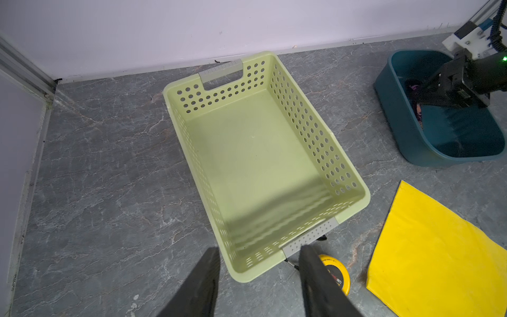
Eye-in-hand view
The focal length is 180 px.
Q: Would a leftward sideways sweep of the gripper, in the camera's view, be the direction that could clip the yellow tape measure? Return JSON.
A: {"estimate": "no"}
Q: Gust hitting the yellow tape measure on its outward-facing side: would it move left or right in the photo? Return JSON.
A: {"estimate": "left"}
